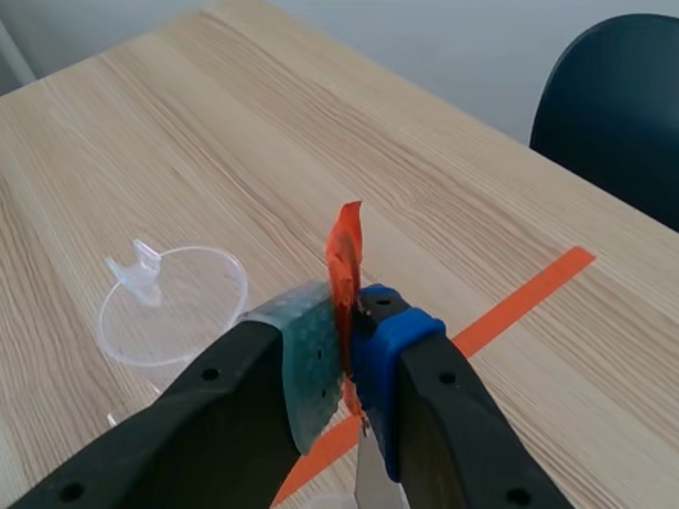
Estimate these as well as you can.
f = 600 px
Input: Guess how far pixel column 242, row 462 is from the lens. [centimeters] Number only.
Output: 9.2
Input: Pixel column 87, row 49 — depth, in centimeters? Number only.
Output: 131.5
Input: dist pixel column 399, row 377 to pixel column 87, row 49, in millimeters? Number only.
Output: 1399
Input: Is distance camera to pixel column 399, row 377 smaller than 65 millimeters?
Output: no
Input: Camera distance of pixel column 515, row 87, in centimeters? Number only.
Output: 99.0
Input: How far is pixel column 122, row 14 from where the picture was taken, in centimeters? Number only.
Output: 121.9
